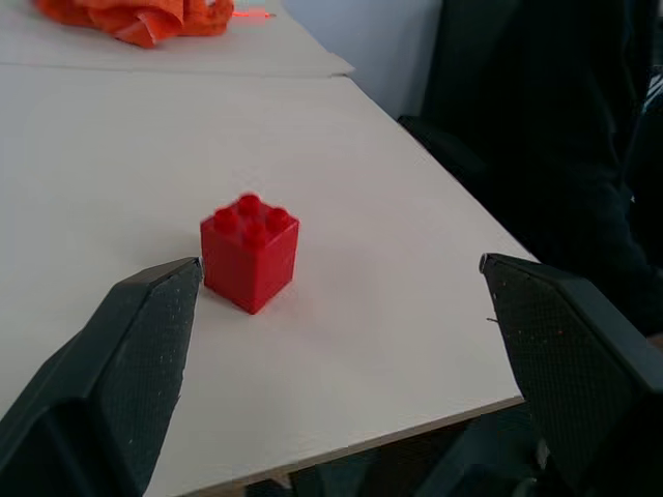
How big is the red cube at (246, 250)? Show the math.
Physical size ≈ 4.8 cm
Edge pixels: (220, 294), (273, 207)
Apparent size = √((273 − 220)² + (294 − 207)²) = 102 px
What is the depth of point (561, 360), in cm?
7.1
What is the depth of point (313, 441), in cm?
14.1
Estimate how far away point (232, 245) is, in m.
0.170
